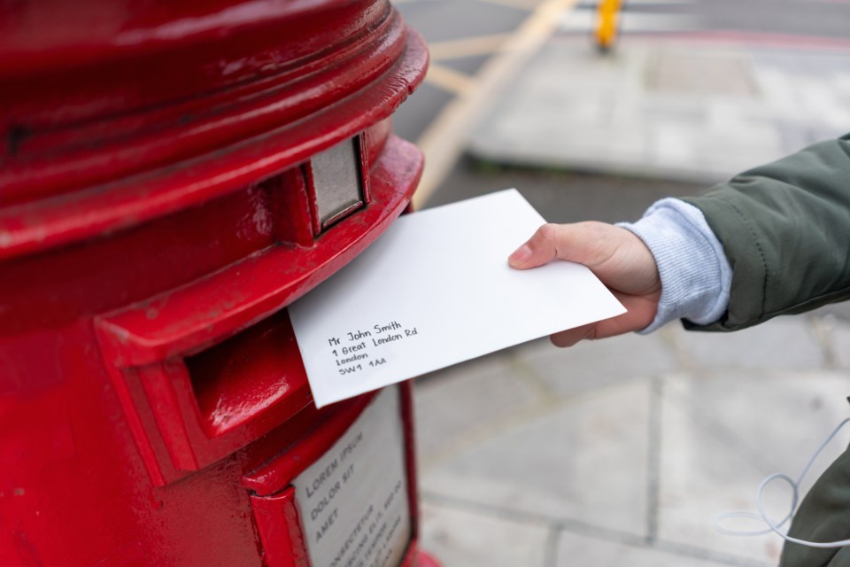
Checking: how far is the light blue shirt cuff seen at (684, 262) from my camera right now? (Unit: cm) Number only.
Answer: 70
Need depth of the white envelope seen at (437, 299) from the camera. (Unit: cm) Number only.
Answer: 61
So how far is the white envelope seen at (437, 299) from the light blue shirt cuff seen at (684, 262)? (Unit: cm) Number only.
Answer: 20
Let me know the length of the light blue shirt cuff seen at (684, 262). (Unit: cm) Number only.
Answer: 9
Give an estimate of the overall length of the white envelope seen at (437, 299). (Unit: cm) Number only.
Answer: 18
